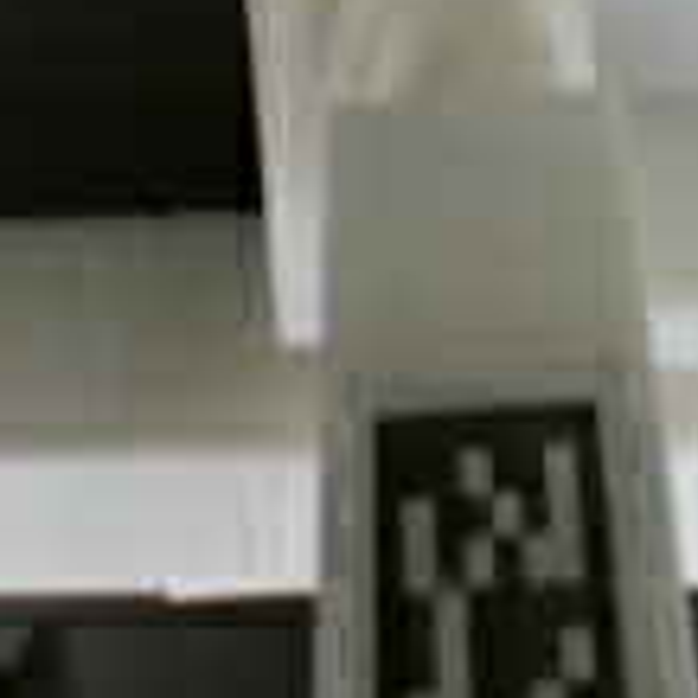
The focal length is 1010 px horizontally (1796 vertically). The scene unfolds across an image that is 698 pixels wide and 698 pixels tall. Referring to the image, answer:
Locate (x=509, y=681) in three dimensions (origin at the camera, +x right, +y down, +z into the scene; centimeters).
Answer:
(1.3, 1.5, 8.2)

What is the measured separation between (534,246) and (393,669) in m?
0.028

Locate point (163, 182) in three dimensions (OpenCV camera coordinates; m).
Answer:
(-0.031, -0.016, 0.174)

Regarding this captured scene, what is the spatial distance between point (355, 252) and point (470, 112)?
1.6cm

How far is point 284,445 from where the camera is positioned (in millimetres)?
155

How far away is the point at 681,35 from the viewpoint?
0.478 feet

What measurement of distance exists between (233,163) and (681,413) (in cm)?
7.6

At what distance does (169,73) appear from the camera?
164 mm

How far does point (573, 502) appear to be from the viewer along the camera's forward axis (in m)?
0.086

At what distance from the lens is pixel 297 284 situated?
137 millimetres

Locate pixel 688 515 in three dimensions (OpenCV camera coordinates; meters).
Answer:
(0.051, 0.014, 0.149)

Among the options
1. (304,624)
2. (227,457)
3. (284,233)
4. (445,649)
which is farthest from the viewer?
(304,624)

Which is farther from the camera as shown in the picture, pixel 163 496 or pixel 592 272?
pixel 163 496

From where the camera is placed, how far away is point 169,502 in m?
0.162

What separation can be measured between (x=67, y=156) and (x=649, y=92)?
96 mm

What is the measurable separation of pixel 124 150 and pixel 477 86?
0.244 feet

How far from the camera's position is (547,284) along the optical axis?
0.310 feet

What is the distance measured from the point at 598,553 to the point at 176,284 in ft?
0.327

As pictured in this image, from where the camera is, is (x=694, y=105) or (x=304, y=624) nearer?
(x=694, y=105)

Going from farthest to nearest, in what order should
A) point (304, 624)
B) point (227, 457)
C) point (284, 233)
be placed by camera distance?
point (304, 624)
point (227, 457)
point (284, 233)

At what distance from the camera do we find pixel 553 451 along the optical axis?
0.088m

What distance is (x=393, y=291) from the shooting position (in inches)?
3.77

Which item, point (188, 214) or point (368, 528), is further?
point (188, 214)
